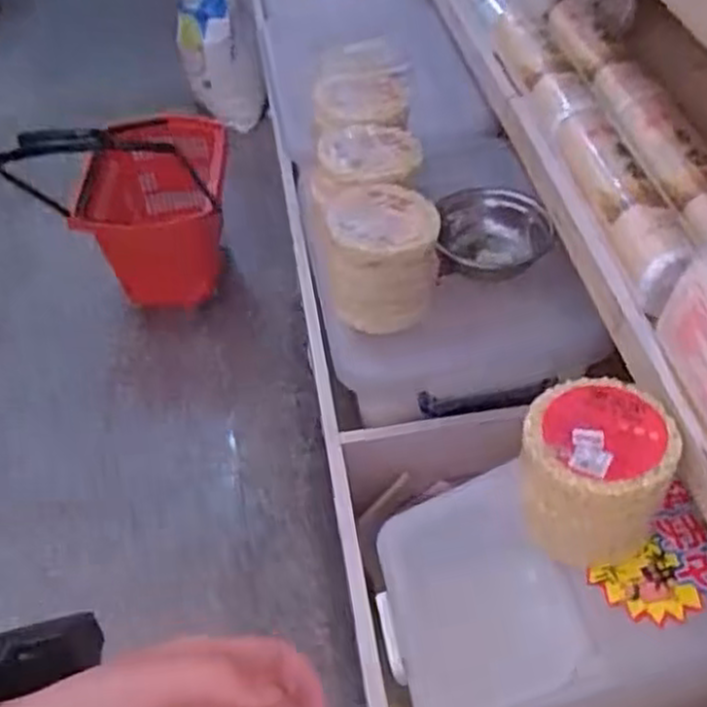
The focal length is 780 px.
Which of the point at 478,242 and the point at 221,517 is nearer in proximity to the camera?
the point at 478,242

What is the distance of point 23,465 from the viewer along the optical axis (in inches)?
79.45

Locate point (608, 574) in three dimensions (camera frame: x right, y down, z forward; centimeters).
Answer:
(21.1, 18.3, 61.1)

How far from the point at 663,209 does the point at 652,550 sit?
29.4cm

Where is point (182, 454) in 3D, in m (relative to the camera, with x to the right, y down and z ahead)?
(-0.435, 0.273, 2.034)

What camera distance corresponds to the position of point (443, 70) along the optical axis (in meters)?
1.285

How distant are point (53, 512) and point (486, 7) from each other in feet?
4.959

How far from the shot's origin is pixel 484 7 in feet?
3.642

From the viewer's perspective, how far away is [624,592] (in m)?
0.599

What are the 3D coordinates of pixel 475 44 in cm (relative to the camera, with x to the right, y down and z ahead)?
(17.7, -42.6, 114.9)

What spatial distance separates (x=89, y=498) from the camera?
1.981 meters

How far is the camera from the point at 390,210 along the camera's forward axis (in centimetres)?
83.3

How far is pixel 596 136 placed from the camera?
79.7cm

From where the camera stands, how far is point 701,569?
1.992 ft

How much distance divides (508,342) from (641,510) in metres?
0.419

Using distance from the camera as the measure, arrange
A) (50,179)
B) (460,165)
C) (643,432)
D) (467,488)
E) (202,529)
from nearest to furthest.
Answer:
(643,432) → (467,488) → (460,165) → (50,179) → (202,529)

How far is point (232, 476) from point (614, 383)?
148.4 centimetres

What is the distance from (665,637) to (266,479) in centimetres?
145.4

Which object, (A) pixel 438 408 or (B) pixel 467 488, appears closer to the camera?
(B) pixel 467 488

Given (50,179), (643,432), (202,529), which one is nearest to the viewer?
(643,432)

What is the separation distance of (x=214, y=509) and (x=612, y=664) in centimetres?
152.2

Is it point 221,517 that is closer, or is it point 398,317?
point 398,317

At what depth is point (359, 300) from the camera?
0.836m
